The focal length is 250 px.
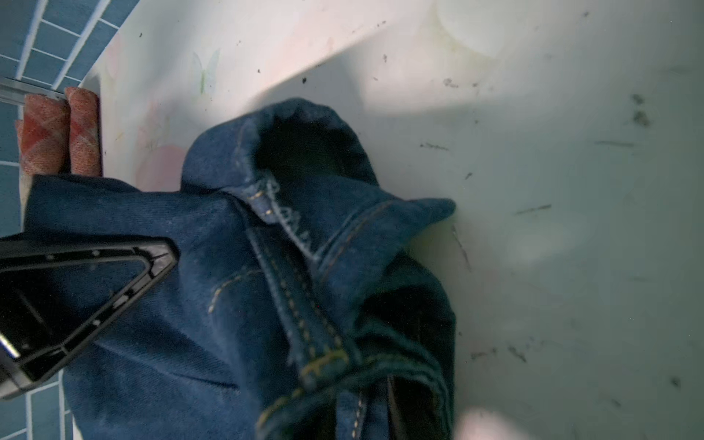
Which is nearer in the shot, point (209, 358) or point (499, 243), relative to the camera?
point (499, 243)

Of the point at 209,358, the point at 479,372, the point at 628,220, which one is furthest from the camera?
the point at 209,358

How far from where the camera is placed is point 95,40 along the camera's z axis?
0.35 meters

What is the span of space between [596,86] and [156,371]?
220 millimetres

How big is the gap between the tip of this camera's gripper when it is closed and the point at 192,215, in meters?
0.10

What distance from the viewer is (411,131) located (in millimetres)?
102

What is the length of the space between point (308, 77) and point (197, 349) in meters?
0.14

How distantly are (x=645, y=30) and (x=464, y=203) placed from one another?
0.203 feet

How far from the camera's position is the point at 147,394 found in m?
0.14

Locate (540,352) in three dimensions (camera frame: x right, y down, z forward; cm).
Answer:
(5.9, 3.8, 8.0)

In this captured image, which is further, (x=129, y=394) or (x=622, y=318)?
(x=129, y=394)

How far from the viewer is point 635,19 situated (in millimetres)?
68

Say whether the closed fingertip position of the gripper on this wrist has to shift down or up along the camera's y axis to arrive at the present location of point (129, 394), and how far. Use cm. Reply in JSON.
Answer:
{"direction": "down", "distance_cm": 3.5}

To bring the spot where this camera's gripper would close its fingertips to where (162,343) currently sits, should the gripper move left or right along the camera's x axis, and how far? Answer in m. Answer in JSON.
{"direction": "left", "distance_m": 0.101}

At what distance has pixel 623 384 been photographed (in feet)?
0.23

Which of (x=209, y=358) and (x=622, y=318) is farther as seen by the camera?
(x=209, y=358)

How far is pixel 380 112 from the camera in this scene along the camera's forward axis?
0.360 feet

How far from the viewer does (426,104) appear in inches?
3.89

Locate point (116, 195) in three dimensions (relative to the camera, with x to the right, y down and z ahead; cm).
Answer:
(-11.3, -1.4, 11.6)

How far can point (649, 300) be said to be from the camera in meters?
0.07

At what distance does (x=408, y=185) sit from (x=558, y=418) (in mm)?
88

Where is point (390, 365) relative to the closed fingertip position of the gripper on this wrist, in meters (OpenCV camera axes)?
(0.010, -0.017, -0.029)

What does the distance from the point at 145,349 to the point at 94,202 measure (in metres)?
0.07

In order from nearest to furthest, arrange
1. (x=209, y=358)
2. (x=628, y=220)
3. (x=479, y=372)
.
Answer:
(x=628, y=220), (x=479, y=372), (x=209, y=358)

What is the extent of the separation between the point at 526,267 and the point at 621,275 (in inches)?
0.88

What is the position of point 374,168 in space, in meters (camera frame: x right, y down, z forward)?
(0.008, -0.025, 0.111)

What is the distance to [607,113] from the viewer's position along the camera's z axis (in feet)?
0.23
